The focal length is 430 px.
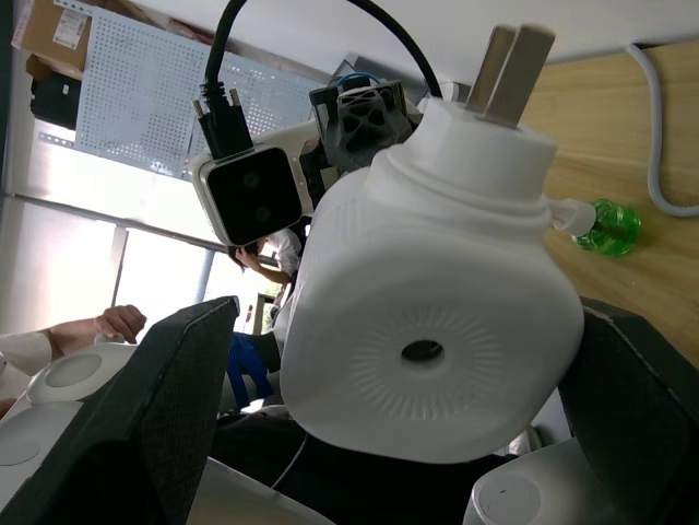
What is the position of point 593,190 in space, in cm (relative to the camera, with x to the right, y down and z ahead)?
(24.4, -7.2, 42.1)

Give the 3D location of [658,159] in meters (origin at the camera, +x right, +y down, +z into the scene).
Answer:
(0.262, -0.088, 0.355)

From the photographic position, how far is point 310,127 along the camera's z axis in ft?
0.76

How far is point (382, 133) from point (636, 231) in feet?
0.94

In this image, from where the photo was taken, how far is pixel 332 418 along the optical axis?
0.10m

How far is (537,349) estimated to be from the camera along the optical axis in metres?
0.08

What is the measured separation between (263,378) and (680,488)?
380 mm

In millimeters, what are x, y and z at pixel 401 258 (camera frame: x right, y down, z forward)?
(9, -1, 71)

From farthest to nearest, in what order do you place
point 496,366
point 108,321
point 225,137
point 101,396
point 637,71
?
1. point 108,321
2. point 637,71
3. point 225,137
4. point 496,366
5. point 101,396

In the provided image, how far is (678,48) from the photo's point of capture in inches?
14.21

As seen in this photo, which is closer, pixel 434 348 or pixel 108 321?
pixel 434 348

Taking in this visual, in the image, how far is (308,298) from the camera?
0.08m

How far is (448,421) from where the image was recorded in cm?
9.4

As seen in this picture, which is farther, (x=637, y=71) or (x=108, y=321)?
(x=108, y=321)

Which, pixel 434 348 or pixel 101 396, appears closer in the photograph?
pixel 101 396

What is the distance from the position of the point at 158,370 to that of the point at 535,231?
0.07 m

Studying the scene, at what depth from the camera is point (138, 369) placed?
0.222 ft

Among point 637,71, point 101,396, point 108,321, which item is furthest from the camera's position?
point 108,321

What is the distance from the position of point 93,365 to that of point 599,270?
44.0cm

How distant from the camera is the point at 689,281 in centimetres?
31.0

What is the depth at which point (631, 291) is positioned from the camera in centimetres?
35.7

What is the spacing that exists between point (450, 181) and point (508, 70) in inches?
0.85

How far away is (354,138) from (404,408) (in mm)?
127
